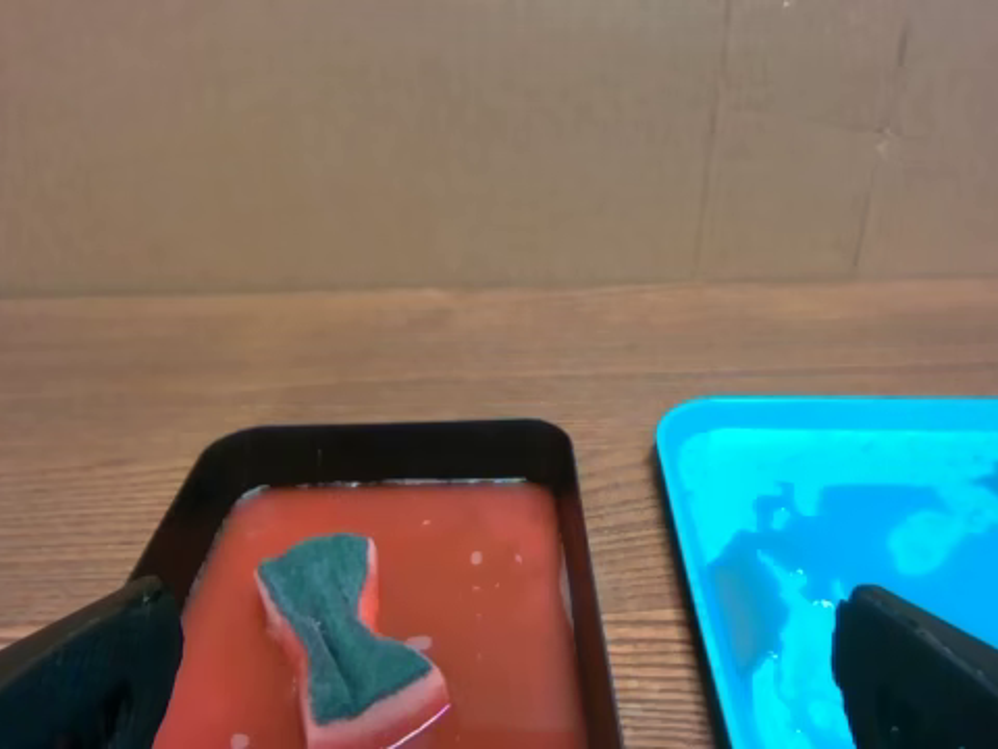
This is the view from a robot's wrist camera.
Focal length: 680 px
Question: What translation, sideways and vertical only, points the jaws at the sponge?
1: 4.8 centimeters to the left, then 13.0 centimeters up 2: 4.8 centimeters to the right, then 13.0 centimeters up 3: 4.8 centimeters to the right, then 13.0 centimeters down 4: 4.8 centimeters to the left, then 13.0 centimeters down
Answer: 4

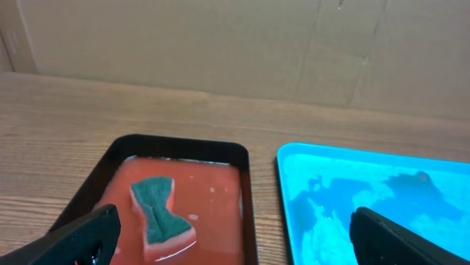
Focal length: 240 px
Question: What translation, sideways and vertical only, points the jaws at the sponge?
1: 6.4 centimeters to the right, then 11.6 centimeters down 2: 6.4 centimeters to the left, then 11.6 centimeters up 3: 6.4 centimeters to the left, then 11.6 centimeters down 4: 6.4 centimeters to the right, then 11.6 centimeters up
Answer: 3

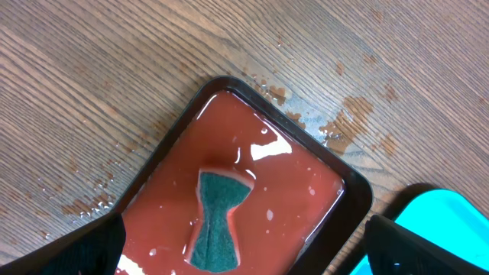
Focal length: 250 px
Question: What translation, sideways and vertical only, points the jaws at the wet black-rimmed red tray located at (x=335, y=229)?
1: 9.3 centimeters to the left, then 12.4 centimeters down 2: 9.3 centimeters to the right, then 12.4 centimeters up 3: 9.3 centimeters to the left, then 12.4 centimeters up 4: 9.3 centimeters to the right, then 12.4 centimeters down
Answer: 4

